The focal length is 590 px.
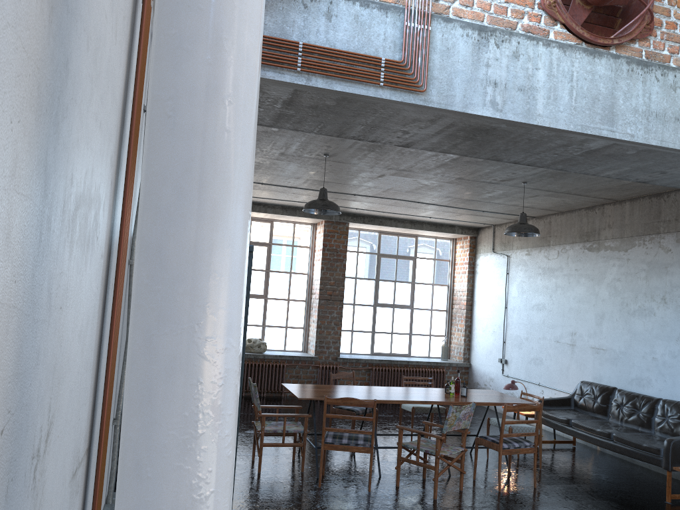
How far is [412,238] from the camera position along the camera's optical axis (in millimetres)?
13912

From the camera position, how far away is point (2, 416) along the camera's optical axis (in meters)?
0.73

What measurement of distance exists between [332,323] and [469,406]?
6.15 m

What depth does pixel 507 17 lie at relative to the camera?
4449mm

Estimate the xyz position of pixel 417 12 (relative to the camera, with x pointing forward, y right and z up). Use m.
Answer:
(4.09, 0.54, 1.68)

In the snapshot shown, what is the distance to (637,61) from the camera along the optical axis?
464 centimetres

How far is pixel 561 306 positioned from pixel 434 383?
3595mm

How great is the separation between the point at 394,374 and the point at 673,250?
6.18 metres

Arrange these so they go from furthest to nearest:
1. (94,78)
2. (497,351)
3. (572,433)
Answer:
(497,351) → (572,433) → (94,78)

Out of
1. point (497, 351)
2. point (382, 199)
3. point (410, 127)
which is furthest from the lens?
point (497, 351)

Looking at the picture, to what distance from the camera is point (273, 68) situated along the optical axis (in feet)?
12.5

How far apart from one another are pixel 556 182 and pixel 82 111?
803 cm

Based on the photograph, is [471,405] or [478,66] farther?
[471,405]

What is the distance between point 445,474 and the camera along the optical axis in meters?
7.21

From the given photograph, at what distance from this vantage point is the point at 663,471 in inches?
314

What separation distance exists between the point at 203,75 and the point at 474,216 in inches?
449

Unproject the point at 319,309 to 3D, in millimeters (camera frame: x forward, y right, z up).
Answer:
(12393, -426, -1139)

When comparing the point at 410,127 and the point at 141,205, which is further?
the point at 410,127

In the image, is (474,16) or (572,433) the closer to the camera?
(474,16)

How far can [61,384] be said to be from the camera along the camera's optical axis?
3.74 feet

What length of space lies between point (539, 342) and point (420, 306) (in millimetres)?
3523

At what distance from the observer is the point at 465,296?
44.0ft

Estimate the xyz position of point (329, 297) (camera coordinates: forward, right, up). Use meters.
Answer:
(12.47, -0.22, -0.91)
